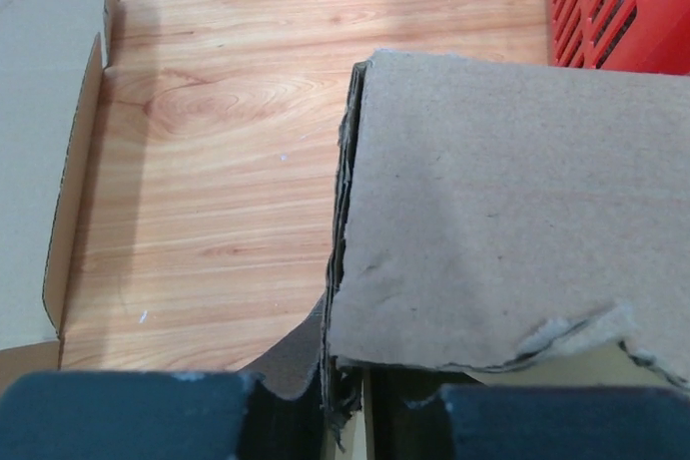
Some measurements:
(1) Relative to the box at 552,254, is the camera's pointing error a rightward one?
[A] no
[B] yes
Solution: A
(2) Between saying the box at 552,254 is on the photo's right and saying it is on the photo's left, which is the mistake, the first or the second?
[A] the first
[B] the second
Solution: B
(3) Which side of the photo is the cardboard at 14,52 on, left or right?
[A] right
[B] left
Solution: B
